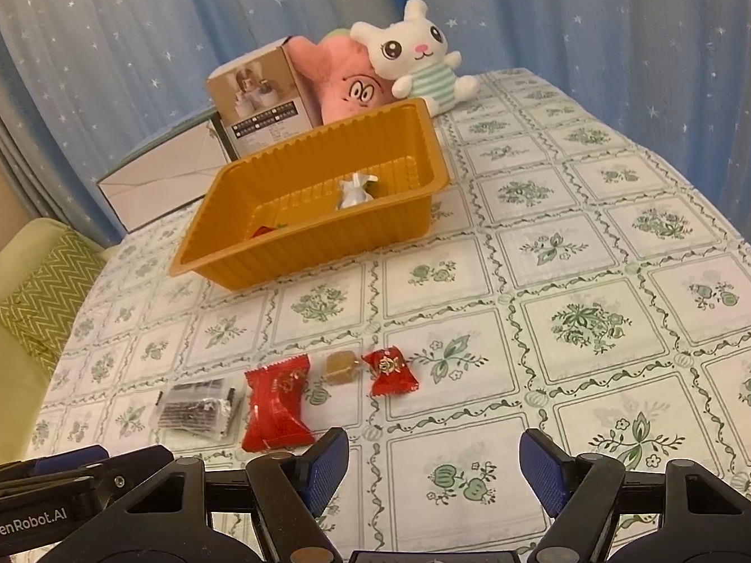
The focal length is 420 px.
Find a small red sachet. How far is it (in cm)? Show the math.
Pixel: (390, 367)
Endpoints: (386, 349), (395, 393)
Span in the image = sqrt((395 - 386)^2 + (393 - 349)^2) = 45 px
True span: about 2.9 cm
Distance from the camera = focal length * true span / span in the image = 420 * 2.9 / 45 = 27.1 cm
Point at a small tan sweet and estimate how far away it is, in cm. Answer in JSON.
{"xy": [343, 362], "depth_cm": 28.5}
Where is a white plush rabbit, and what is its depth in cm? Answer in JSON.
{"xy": [408, 53], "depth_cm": 47.8}
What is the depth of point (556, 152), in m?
0.410
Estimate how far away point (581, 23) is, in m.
0.606
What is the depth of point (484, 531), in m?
0.199
